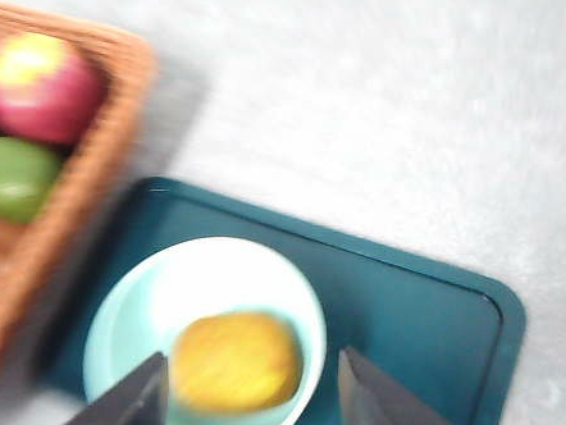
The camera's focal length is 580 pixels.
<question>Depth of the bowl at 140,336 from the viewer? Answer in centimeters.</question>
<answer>32.1 centimeters.</answer>
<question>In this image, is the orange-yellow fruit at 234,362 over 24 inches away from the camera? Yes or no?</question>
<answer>No.</answer>
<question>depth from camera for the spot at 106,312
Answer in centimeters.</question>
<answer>30.5 centimeters.</answer>
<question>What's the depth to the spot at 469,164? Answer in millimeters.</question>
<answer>382 millimeters.</answer>
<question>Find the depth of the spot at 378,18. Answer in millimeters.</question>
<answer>448 millimeters.</answer>
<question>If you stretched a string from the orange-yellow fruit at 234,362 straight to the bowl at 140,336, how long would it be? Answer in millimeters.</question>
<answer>63 millimeters.</answer>
